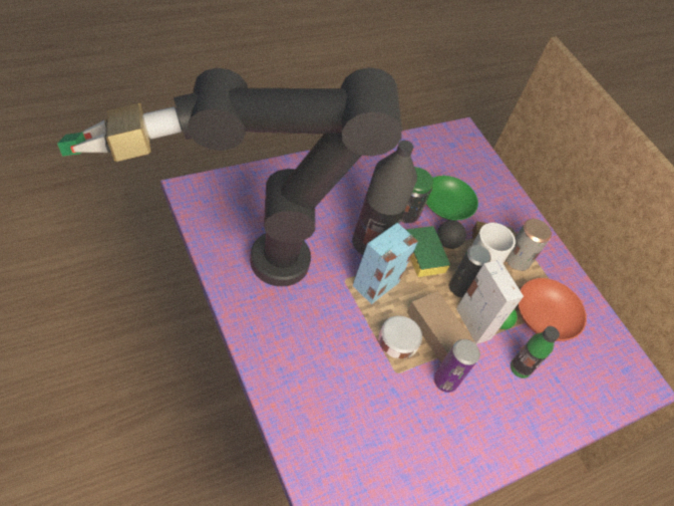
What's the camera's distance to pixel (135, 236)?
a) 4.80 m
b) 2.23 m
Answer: b)
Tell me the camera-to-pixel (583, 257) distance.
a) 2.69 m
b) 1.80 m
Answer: b)
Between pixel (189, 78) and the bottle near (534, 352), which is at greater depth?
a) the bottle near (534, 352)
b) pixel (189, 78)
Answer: b)
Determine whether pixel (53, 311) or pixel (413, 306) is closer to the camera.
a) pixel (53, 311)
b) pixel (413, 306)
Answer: b)
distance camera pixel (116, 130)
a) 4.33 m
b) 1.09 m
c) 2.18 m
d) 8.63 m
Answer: b)
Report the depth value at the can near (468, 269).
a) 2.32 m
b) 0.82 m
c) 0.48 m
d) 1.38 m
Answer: d)
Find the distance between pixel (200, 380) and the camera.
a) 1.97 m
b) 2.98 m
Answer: a)
